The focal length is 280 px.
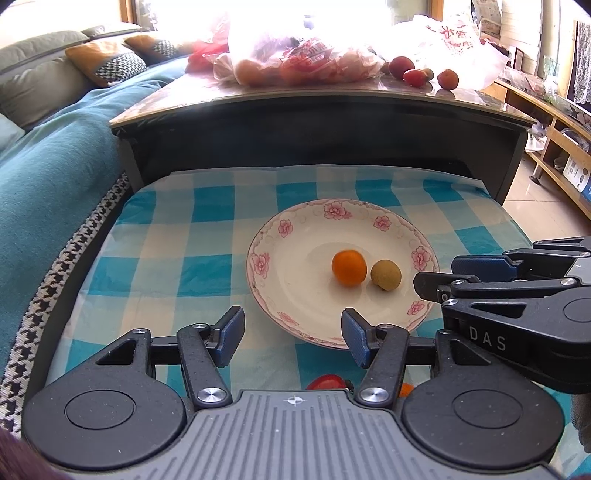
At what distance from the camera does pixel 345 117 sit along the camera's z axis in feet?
1.028

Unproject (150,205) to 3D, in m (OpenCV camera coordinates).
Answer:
(-0.197, -0.062, 0.337)

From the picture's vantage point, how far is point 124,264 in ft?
0.899

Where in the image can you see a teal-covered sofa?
(44,177)

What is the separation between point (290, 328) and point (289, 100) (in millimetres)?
238

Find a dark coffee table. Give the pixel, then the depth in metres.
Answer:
(332, 122), 0.317 metres

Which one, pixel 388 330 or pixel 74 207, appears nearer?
pixel 388 330

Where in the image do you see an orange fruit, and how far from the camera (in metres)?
(348, 268), 0.244 metres

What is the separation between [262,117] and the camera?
0.993 ft

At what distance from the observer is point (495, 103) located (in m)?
0.319

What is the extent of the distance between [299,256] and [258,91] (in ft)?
0.635

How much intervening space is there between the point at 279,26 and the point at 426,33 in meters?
0.430

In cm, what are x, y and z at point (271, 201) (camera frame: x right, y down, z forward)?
(-3.1, -6.4, 35.8)

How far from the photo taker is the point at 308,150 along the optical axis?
345 millimetres

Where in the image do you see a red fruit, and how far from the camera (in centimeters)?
(327, 382), 17.9 centimeters

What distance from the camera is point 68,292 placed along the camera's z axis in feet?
0.710

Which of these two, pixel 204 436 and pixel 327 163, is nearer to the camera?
pixel 204 436

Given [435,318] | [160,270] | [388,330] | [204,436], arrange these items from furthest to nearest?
[160,270] > [435,318] > [388,330] > [204,436]

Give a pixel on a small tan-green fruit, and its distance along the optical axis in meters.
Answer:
(385, 274), 0.243 meters

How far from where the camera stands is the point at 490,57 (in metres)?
0.316

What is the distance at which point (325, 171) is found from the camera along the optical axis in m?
0.360

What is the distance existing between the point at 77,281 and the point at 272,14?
390 millimetres
